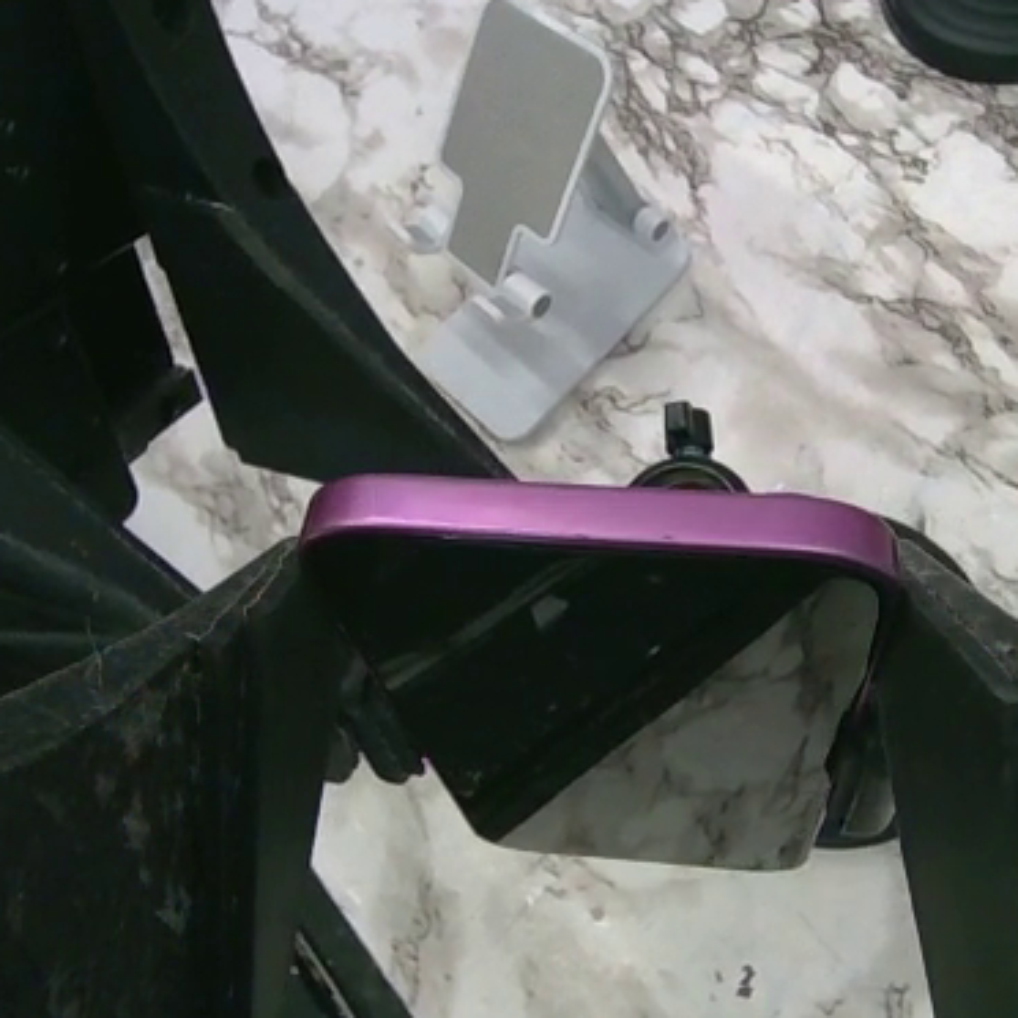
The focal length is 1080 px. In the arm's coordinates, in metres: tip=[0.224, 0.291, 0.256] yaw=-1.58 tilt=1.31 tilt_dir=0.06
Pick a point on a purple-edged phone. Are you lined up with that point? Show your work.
Purple-edged phone: at (622, 671)
Spot straight below the gripper: (604, 567)
Error right in the image ≈ 0.004 m
Error up in the image ≈ -0.016 m
Image right, in the arm's axes = (cos(yaw), sin(yaw)) = (cos(-1.58), sin(-1.58)) = (-0.009, -1.000)
Image up, in the arm's axes = (-sin(yaw), cos(yaw)) = (1.000, -0.009)
Move = error right × image right + error up × image up = 0.004 × (-0.009, -1.000) + (-0.016) × (1.000, -0.009) = (-0.016, -0.004) m
Target = tip + move = (0.224, 0.291) + (-0.016, -0.004) = (0.208, 0.287) m
Length of the move = √((-0.016)² + (-0.004)²) = 0.016 m
Lined up (within 0.02 m)? 0.016 < 0.02, so yes
